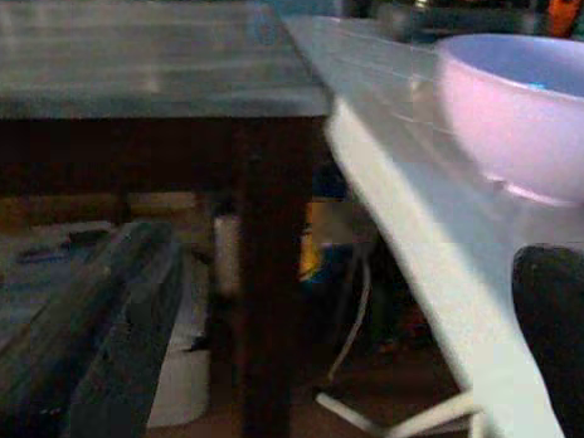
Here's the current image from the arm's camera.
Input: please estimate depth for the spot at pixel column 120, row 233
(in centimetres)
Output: roughly 8.8 cm
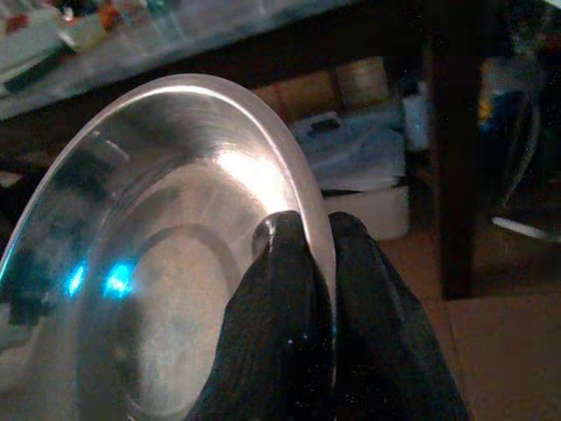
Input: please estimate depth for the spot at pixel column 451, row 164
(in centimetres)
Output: roughly 55.9 cm
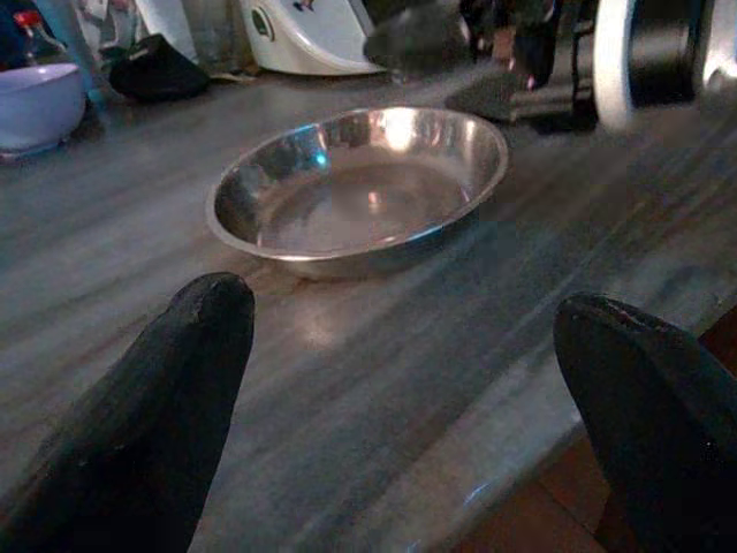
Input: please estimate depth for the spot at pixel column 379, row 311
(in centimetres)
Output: roughly 18.7 cm
